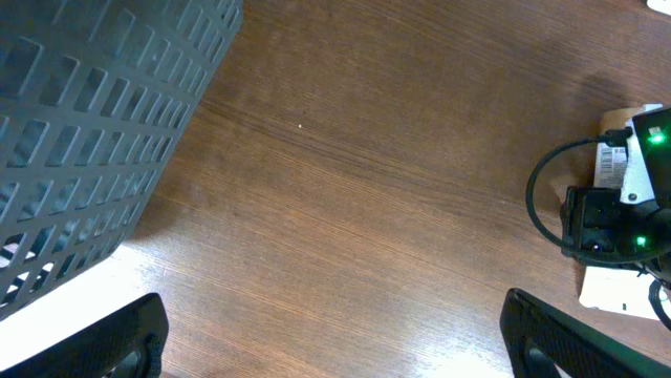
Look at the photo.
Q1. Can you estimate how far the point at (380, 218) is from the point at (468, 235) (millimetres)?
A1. 101 mm

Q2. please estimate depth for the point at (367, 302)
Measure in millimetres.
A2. 385 mm

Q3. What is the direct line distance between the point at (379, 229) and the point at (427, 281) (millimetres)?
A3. 81 mm

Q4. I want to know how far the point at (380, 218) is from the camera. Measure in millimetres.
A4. 380 mm

